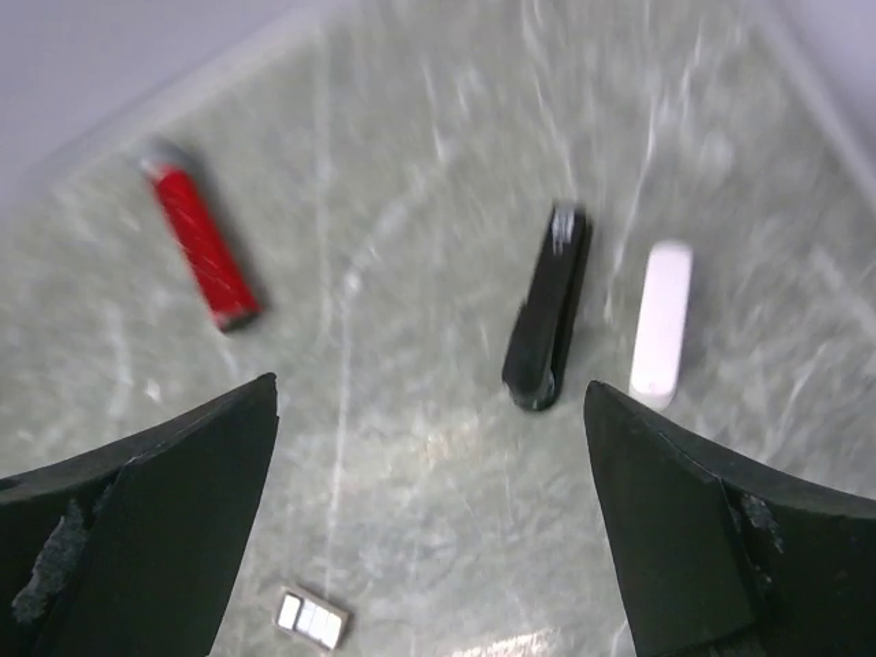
**Please work out how wide the red tube is. (Unit: millimetres) Leave out the unit.**
37

**How far off is the red tube from whoever took this picture, in millimetres? Leave out the unit.**
473

